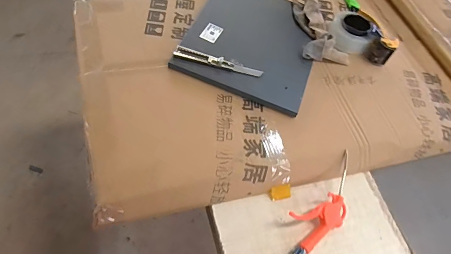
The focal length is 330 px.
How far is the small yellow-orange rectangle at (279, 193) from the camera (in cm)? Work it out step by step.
Edge pixels: (269, 194), (290, 190)
Physical span ≈ 4.8 cm
Span in the image = sqrt((290 - 269)^2 + (194 - 190)^2) = 21 px
Distance = focal length * physical span / span in the image = 330 * 4.8 / 21 = 75.4 cm
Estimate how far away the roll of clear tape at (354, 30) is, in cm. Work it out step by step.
Edge pixels: (328, 27), (373, 27)
Physical span ≈ 12.4 cm
Span in the image = 373 - 328 = 45 px
Distance = focal length * physical span / span in the image = 330 * 12.4 / 45 = 90.9 cm
